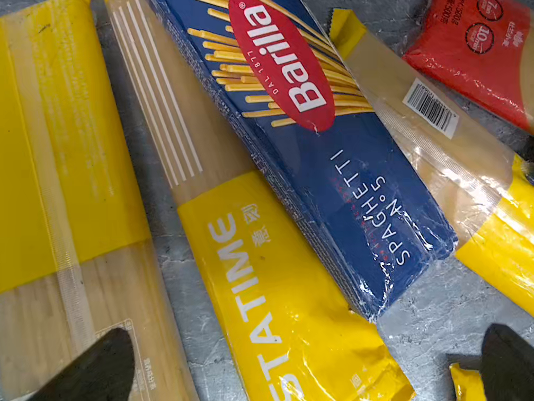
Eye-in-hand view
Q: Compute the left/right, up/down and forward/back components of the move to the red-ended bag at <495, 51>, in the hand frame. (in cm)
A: right: 13.5 cm; up: 3.2 cm; forward: 19.1 cm
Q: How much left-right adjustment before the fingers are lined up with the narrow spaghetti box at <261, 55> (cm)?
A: left: 2.3 cm
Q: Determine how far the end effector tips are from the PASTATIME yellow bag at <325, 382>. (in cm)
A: 11.6 cm
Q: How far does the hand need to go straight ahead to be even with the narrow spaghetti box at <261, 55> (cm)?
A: 12.7 cm
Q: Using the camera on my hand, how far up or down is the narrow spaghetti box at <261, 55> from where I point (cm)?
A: up: 4.5 cm
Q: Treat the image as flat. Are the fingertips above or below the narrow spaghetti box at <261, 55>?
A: below
